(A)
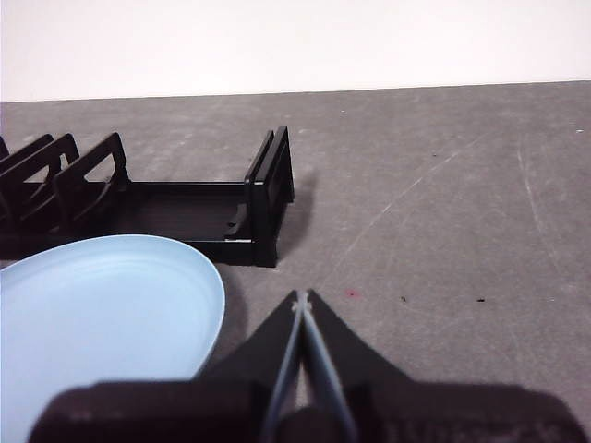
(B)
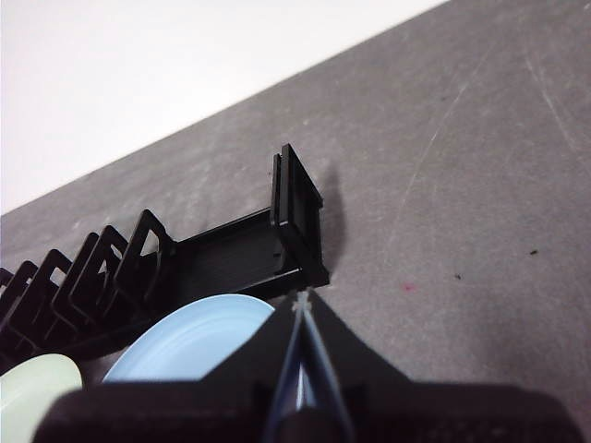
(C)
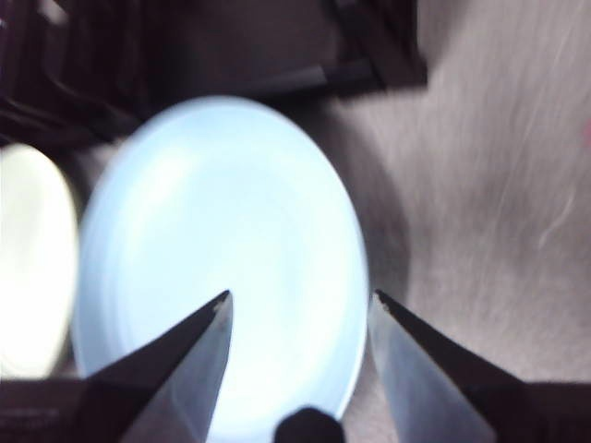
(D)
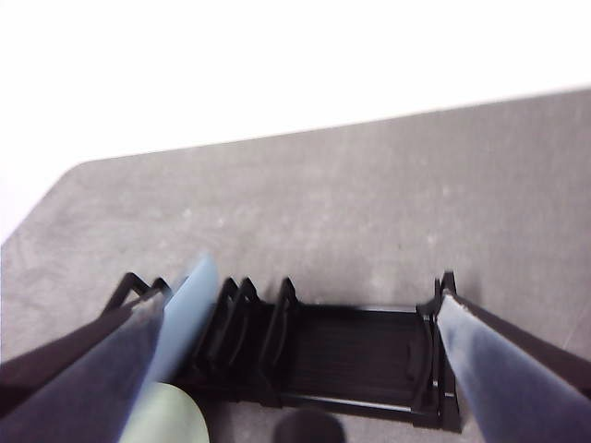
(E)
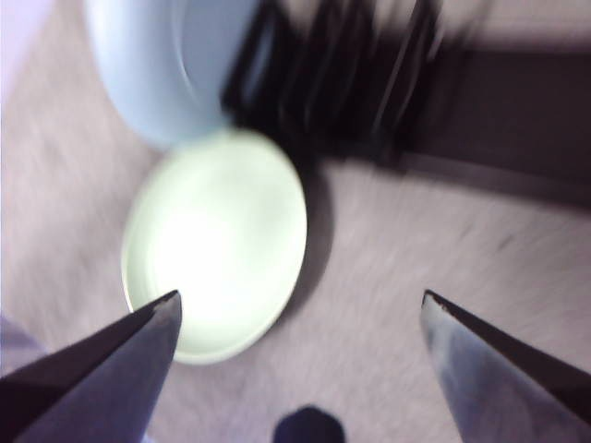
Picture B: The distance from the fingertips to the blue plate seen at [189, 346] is 28.2 cm.
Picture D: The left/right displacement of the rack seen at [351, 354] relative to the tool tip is 5.2 cm to the right.
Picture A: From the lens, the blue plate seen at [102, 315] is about 31.0 cm away.
